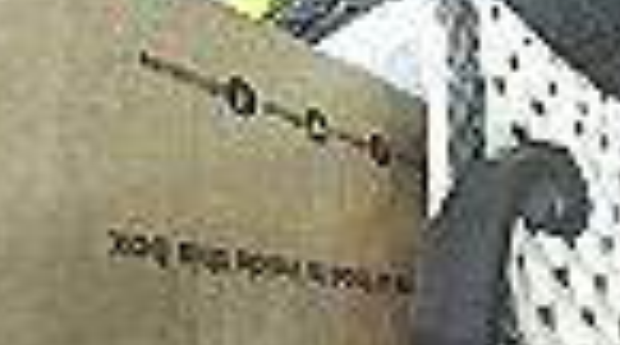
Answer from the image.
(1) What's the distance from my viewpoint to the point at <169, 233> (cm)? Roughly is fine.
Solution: It's about 17 centimetres away.
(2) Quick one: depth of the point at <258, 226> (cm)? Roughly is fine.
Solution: It's 20 centimetres away.
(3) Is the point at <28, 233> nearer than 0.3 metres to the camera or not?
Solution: Yes
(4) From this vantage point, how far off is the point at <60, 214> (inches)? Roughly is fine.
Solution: I'd estimate 6 inches.
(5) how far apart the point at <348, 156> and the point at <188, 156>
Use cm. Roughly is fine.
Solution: The distance is about 7 centimetres.
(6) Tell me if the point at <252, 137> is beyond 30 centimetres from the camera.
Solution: No
